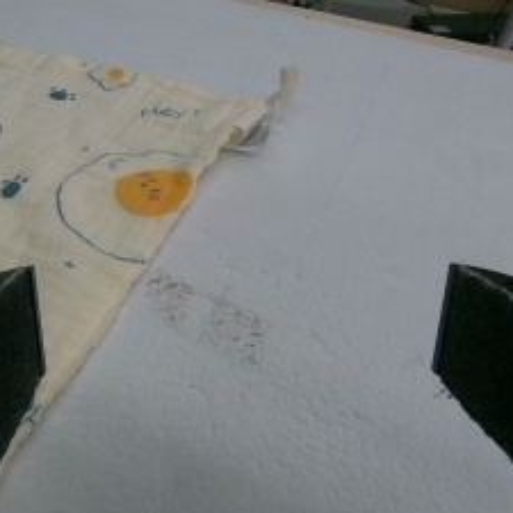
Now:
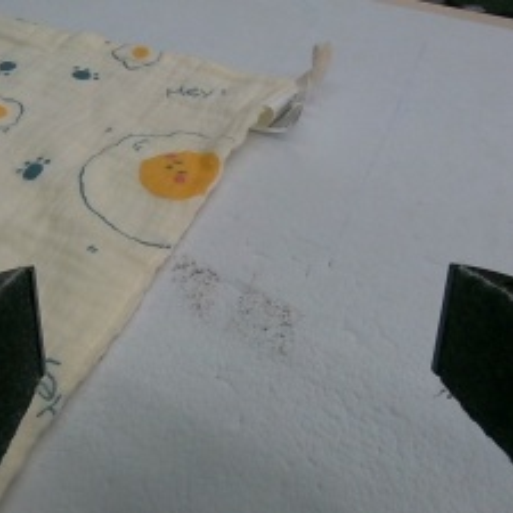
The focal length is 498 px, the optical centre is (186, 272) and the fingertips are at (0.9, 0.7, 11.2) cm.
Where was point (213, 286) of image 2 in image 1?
[186, 299]
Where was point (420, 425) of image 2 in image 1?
[382, 427]
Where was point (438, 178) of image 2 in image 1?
[400, 194]
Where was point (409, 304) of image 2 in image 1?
[372, 313]
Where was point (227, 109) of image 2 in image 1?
[200, 129]
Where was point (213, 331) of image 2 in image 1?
[186, 342]
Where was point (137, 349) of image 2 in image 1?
[114, 361]
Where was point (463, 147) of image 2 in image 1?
[423, 164]
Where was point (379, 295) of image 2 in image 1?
[344, 305]
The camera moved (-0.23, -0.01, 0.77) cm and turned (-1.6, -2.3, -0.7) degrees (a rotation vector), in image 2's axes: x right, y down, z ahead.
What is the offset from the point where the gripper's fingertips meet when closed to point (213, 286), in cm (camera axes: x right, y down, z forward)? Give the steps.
In image 1: (186, 299)
Lens distortion: small
Corrected for the turn = (186, 299) rotated by (1.6, 2.3, 0.7) degrees = (206, 285)
Shift in x = 206 − 213 = -7 px, too small to triangulate
Depth by eye ≈ 17.9 cm
Right of the camera = (x − centre x) × depth / focal length = (213 − 186) × 17.9 / 498 = 1.0 cm
Down from the camera = (y − centre y) × depth / focal length = (286 − 272) × 17.9 / 498 = 0.5 cm
From the fingertips = (right, down, depth) − fingertips = (1.0, 0.5, 17.9) − (0.9, 0.7, 11.2) = (0.1, -0.2, 6.7) cm
Between the fingers? no
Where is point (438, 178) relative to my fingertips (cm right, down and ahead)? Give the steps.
In image 1: (400, 194)
Lens distortion: small, but there's too little parallax to triangulate reliably
Depth by eye ≈ 22.0 cm
Right of the camera ≈ 11.3 cm
Down from the camera ≈ -4.2 cm
From the fingertips = (right, down, depth) − fingertips = (11.3, -4.2, 22.0) − (0.9, 0.7, 11.2) = (10.4, -4.9, 10.8) cm
Between the fingers? no
